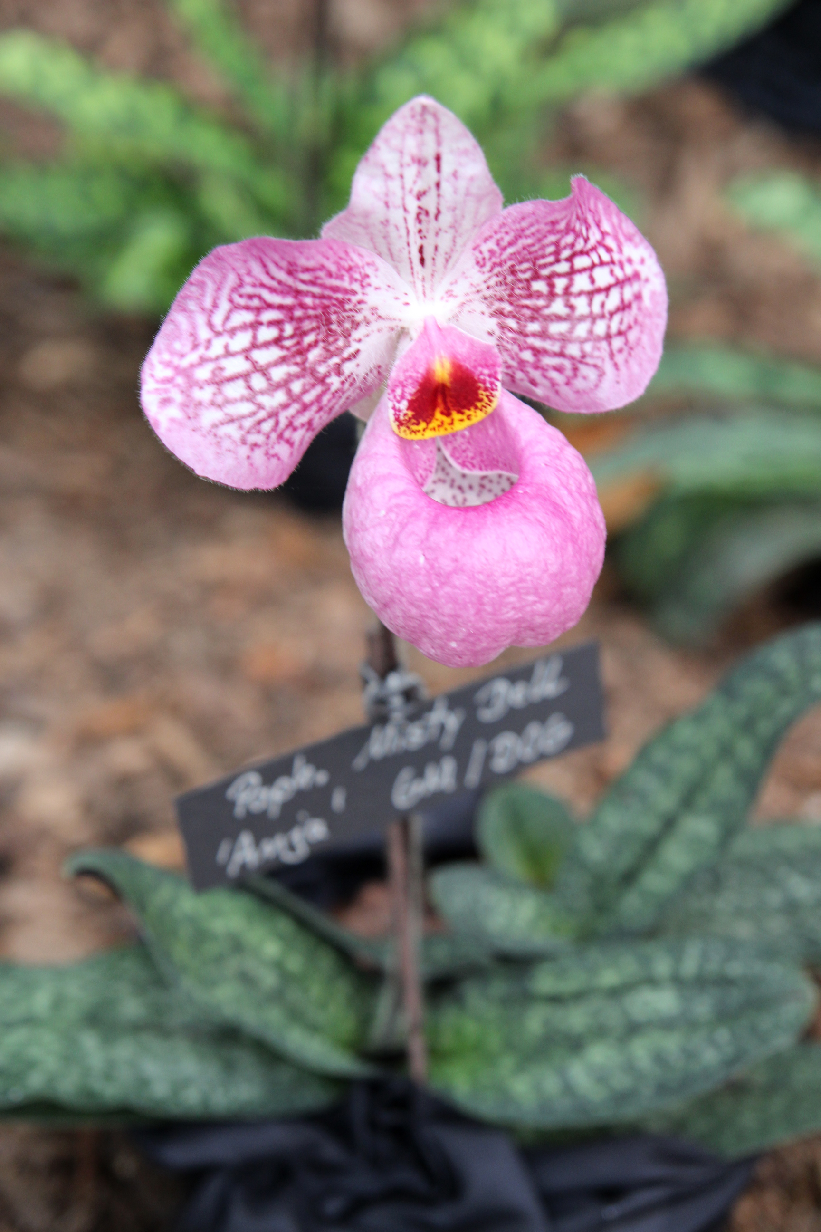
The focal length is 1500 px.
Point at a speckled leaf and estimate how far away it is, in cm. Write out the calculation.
Position in the image: (246, 964)
Endpoints: (81, 852), (362, 1043)
Size in the image = sqrt((362 - 81)^2 + (1043 - 852)^2) = 340 px
Actual size: about 6.8 cm
Distance from the camera = focal length * actual size / size in the image = 1500 * 6.8 / 340 = 30.0 cm
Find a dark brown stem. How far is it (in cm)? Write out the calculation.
Position in the image: (403, 883)
Endpoints: (380, 621), (421, 1079)
Size in the image = sqrt((421 - 380)^2 + (1079 - 621)^2) = 460 px
Actual size: about 9.1 cm
Distance from the camera = focal length * actual size / size in the image = 1500 * 9.1 / 460 = 29.7 cm
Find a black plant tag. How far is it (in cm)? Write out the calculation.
Position in the image: (390, 768)
Endpoints: (187, 849), (601, 687)
Size in the image = sqrt((601 - 187)^2 + (849 - 687)^2) = 445 px
Actual size: about 8.3 cm
Distance from the camera = focal length * actual size / size in the image = 1500 * 8.3 / 445 = 28.0 cm
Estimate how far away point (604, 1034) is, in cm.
29.7
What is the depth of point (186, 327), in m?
0.23
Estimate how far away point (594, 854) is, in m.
0.33
